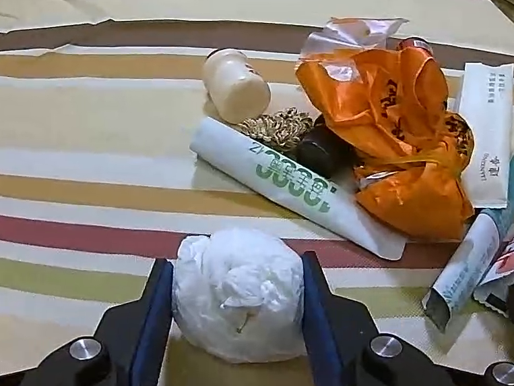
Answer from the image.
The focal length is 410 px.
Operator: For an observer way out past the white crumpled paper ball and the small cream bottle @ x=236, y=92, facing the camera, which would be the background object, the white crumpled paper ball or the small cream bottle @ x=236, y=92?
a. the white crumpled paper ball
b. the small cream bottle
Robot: a
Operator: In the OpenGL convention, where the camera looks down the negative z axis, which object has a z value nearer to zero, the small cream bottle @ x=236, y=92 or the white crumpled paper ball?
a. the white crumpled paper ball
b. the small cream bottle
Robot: a
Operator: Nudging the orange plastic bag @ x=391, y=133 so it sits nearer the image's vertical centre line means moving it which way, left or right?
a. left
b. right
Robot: a
